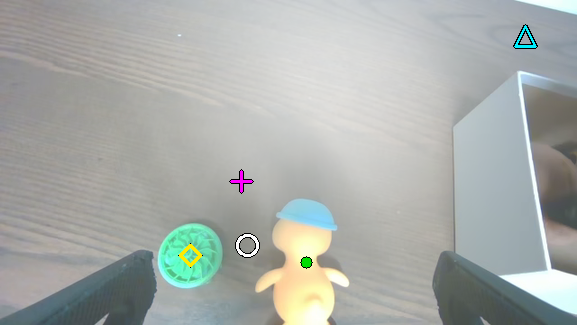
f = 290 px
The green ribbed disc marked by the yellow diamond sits 9 inches from the camera.
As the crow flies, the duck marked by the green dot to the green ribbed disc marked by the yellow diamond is 4 inches.
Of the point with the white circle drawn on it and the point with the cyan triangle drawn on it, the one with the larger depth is the point with the cyan triangle drawn on it.
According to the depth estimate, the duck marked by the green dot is 9 inches from the camera.
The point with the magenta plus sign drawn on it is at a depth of 12 inches.
